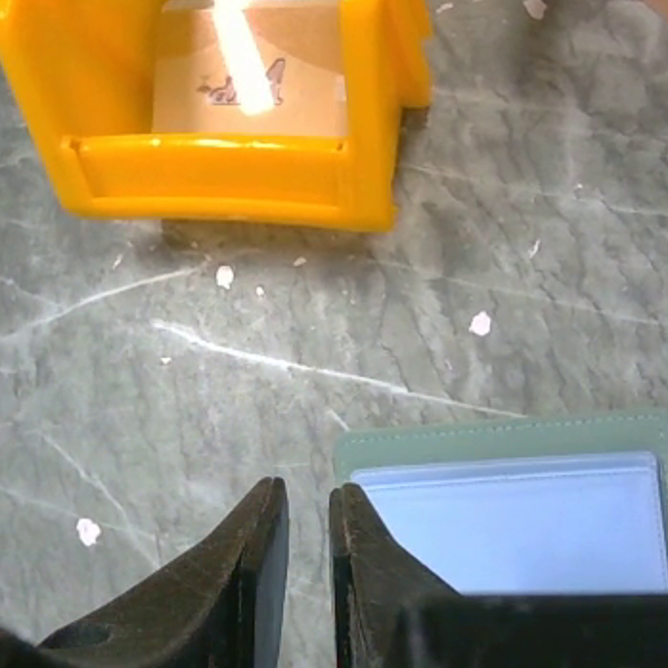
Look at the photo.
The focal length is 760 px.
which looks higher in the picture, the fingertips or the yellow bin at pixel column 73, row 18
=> the yellow bin at pixel column 73, row 18
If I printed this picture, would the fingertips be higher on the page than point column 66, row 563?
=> yes
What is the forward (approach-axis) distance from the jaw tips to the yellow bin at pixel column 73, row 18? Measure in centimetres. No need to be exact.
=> approx. 17 cm
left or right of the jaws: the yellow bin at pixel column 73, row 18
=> left
